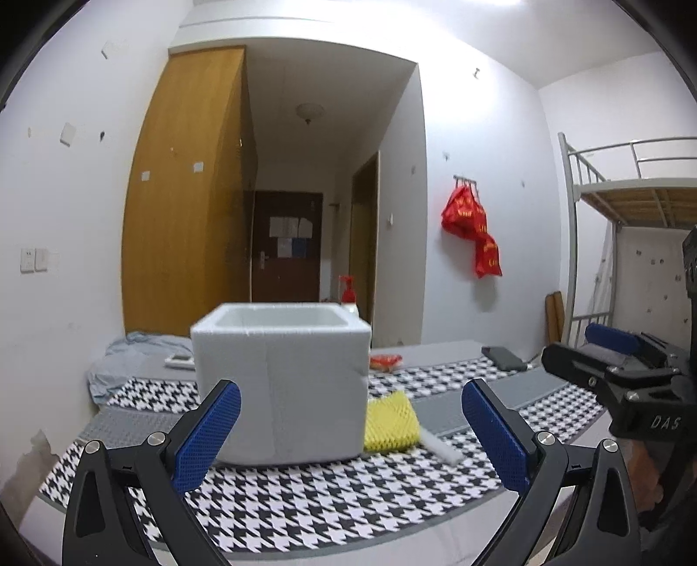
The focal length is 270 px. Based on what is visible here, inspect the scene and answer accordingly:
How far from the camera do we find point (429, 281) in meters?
1.572

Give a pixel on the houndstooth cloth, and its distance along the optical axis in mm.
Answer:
[305, 501], 209 mm

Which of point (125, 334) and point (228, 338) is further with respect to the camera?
point (125, 334)

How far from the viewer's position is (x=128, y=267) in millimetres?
1170

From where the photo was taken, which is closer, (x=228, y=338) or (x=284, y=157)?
(x=228, y=338)

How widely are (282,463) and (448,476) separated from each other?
0.189 m

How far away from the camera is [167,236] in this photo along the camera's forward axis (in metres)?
1.223

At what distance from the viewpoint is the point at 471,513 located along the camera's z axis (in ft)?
0.588

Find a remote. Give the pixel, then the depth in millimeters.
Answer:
(179, 359), 503 millimeters

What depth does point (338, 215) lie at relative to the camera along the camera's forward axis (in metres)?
3.664

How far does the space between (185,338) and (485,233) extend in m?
1.929

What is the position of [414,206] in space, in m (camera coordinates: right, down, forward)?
(0.425, -0.645, 1.665)

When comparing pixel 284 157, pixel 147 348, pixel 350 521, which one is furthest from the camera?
pixel 284 157

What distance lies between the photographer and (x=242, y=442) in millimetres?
241

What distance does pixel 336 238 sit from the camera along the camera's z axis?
12.223 feet

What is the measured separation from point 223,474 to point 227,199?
6.437 ft

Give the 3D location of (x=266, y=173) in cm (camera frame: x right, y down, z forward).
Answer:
(-127.9, -198.5, 360.4)

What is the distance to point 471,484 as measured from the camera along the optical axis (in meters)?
0.221

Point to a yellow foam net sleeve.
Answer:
[390,422]

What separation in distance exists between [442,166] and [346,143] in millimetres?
2089

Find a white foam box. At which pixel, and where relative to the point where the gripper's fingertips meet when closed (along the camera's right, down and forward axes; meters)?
[281,383], offset (-0.065, 0.042, 0.112)
